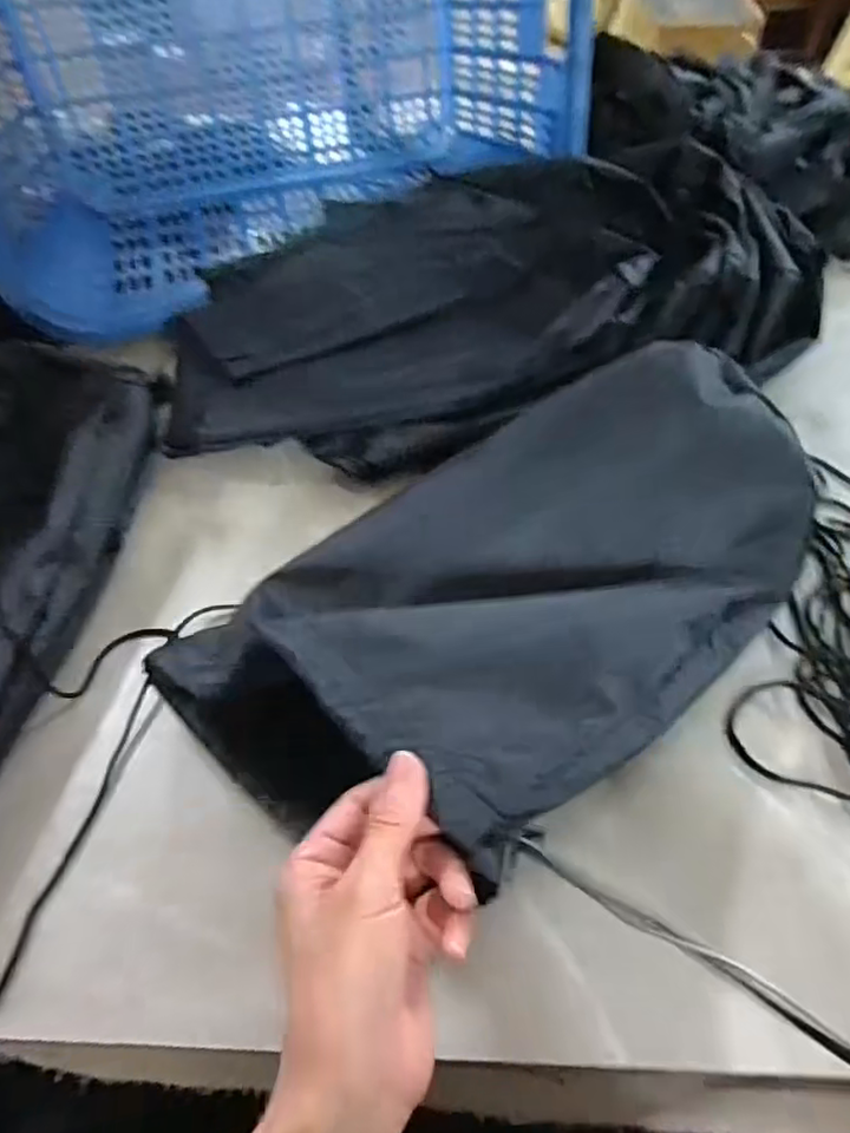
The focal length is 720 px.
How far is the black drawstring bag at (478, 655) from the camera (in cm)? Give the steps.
Opposite edges: (268, 814), (801, 449)
Physical size ≈ 39.0 cm
Size in the image = √((801 - 268)² + (814 - 449)²) = 646 px
Distance = focal length · physical size / size in the image = 720 · 39.0 / 646 = 43.5 cm
